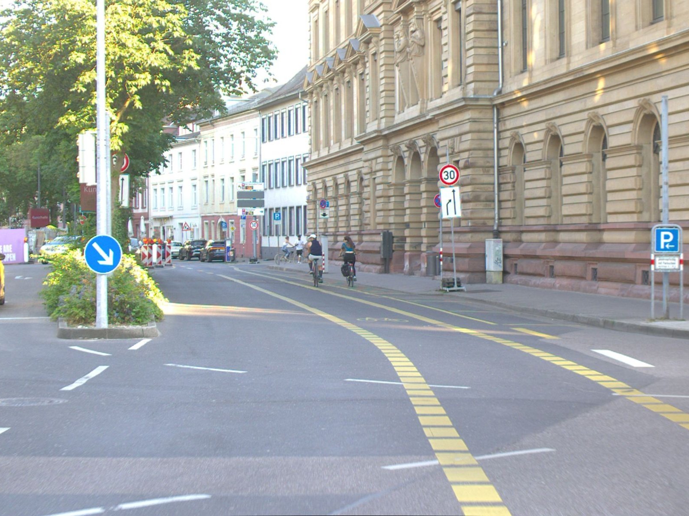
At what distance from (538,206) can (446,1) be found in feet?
35.4

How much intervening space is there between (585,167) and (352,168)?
119 feet

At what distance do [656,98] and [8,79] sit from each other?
1541cm

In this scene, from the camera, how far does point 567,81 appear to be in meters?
39.8

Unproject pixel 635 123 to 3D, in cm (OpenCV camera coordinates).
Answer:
(702, -324, 3559)

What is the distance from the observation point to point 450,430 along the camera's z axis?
467 inches

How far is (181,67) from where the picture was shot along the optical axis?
3251 centimetres

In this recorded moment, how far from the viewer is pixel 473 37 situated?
48.7m

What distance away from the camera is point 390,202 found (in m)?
60.8

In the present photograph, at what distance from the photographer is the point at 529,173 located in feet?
147

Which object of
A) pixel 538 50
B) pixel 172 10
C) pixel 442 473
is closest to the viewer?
pixel 442 473

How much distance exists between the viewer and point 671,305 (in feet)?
103

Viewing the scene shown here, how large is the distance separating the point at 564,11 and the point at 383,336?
67.6 ft

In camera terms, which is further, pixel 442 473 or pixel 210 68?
pixel 210 68

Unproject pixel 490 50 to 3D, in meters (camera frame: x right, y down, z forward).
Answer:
(4.57, -6.44, 46.11)

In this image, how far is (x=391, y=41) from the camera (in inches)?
2382

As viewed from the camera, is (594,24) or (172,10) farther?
(594,24)

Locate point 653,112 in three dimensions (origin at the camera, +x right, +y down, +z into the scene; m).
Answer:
(7.21, -3.38, 34.47)

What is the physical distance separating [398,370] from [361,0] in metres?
57.6

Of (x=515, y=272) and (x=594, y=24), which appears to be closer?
(x=594, y=24)

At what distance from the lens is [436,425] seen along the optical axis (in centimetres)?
1216

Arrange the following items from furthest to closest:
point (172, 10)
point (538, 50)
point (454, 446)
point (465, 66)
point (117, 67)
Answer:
point (465, 66), point (538, 50), point (117, 67), point (172, 10), point (454, 446)

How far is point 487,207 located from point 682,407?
32746 mm
